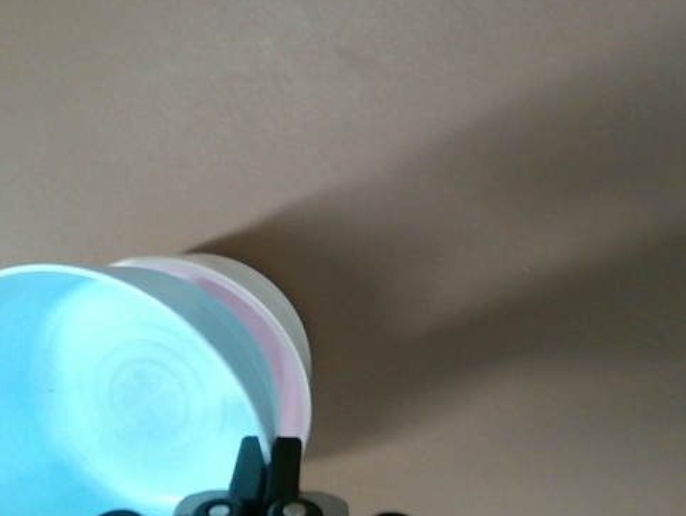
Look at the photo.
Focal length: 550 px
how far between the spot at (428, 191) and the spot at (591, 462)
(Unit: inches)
5.5

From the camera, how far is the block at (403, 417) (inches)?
not found

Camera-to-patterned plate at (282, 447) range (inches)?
no patterned plate in this image

